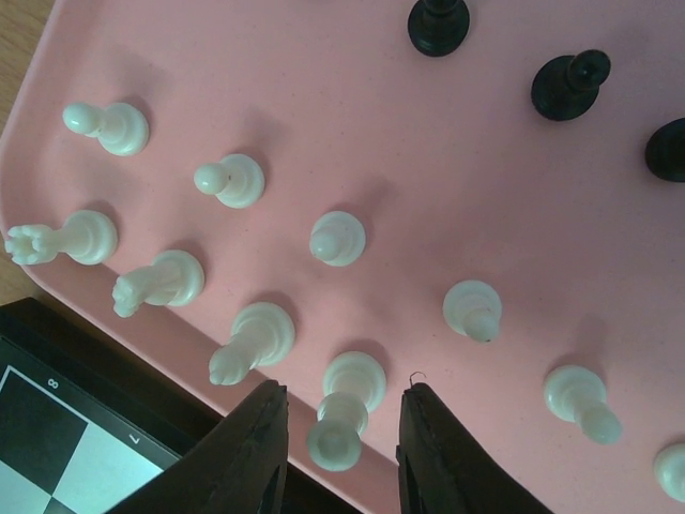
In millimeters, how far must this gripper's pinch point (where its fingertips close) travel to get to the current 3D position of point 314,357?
36

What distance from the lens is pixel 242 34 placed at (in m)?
0.121

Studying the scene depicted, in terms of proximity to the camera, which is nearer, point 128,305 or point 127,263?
point 128,305

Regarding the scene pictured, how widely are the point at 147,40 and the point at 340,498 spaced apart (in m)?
0.149

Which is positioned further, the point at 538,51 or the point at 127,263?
the point at 127,263

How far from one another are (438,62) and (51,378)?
0.497 ft

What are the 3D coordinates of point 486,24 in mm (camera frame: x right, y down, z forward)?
(38, -61, 110)

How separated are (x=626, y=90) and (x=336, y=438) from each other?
0.112 metres

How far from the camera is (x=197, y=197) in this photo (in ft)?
0.427

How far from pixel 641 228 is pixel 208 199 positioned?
123 millimetres

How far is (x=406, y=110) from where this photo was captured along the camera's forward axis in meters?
0.116

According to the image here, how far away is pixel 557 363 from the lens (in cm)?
11.8

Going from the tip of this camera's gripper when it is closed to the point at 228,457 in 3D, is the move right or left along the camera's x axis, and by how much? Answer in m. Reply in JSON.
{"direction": "left", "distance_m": 0.017}

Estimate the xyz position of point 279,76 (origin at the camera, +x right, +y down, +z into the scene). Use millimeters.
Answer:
(-18, -52, 121)

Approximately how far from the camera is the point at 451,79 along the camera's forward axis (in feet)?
0.372

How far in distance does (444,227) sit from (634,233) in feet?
0.163

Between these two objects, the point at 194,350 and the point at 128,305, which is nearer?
the point at 128,305

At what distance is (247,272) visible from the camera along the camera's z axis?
0.428 feet

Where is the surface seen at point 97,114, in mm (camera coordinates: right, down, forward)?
(-67, -39, 114)

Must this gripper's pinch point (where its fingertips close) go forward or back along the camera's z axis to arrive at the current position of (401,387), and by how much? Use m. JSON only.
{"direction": "forward", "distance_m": 0.031}

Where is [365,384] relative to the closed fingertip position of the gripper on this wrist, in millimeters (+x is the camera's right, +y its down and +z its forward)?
(5, 3, 25)

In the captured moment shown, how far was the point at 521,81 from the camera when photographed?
0.110 m

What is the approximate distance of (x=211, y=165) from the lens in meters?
0.106

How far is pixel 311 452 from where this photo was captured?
0.304ft
